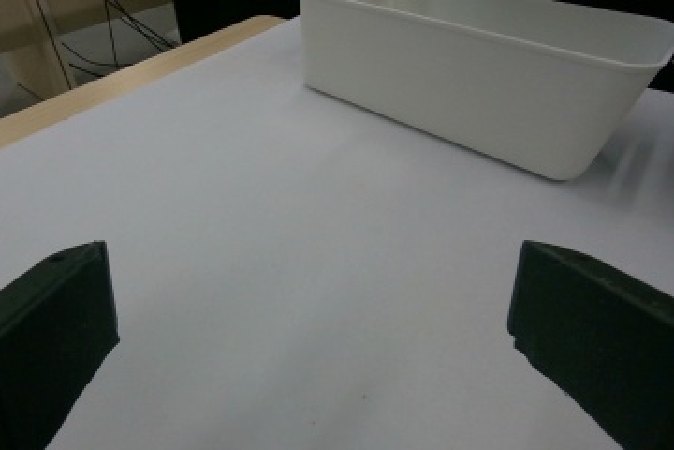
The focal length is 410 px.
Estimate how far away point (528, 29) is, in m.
0.36
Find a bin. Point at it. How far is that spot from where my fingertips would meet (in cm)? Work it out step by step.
Where the fingertips would meet: pixel (313, 252), depth ≈ 11.4 cm
Bin: pixel (482, 89), depth ≈ 30.2 cm
Forward = object depth - fingertip depth = 30.2 - 11.4 = 18.8 cm
Right of the fingertips ≈ 14.2 cm
Down from the fingertips ≈ -10.9 cm
Total distance = √(forward² + right² + down²) = √(18.8² + 14.2² + (-10.9)²) = 26.0 cm
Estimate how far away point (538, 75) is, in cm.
27.3
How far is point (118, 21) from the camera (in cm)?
215.9
